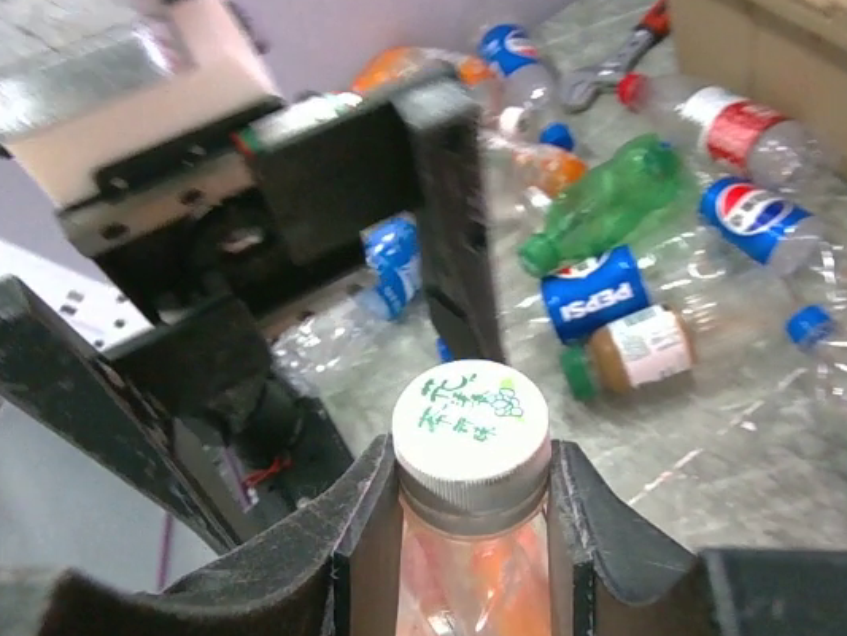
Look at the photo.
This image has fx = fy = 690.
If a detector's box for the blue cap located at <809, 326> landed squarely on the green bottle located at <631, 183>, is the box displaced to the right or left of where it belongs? left
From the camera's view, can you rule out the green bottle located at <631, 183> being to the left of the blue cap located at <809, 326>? no
